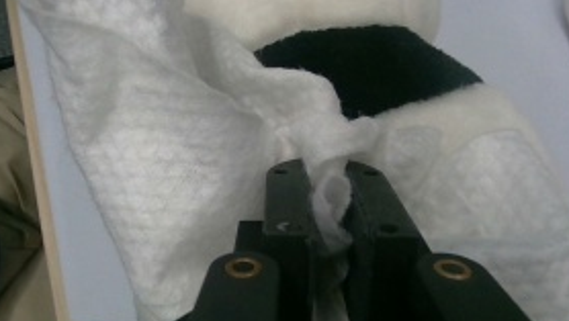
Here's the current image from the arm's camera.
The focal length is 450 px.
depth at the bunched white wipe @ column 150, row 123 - 103 millimeters.
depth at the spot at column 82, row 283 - 214 millimeters.
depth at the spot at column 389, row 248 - 74 millimeters.
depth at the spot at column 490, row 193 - 125 millimeters.
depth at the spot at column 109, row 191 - 104 millimeters.
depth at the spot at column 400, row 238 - 74 millimeters.
